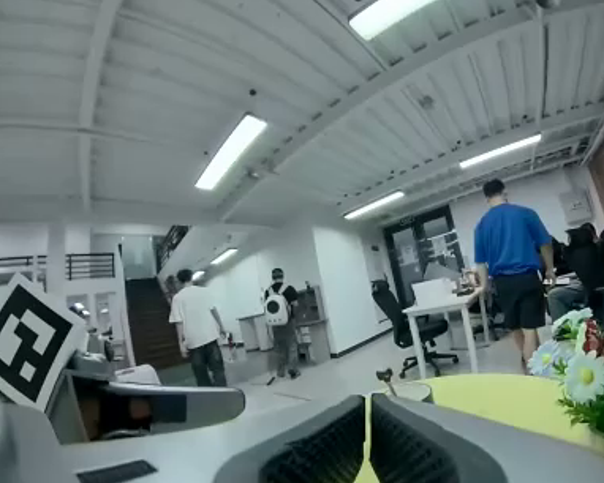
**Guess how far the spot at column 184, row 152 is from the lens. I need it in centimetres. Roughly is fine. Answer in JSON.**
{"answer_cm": 301}

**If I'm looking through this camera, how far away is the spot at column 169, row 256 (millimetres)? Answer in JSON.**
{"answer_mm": 5947}

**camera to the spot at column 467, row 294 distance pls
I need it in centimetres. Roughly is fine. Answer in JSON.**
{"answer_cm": 201}

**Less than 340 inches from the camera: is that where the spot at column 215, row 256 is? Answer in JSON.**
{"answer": true}

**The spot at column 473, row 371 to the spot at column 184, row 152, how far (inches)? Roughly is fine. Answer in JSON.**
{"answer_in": 156}

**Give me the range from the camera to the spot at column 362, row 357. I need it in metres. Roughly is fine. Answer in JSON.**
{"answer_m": 3.65}

